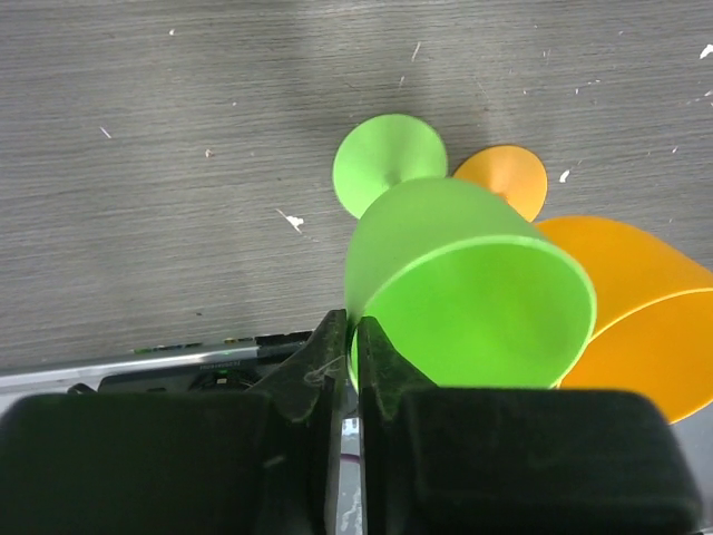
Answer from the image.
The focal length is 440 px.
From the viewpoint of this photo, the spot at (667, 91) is twenty-eight centimetres away.
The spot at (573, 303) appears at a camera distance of fifteen centimetres.
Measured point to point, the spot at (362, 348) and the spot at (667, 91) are twenty-nine centimetres apart.
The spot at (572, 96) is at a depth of twenty-seven centimetres.
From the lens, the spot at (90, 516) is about three centimetres away.
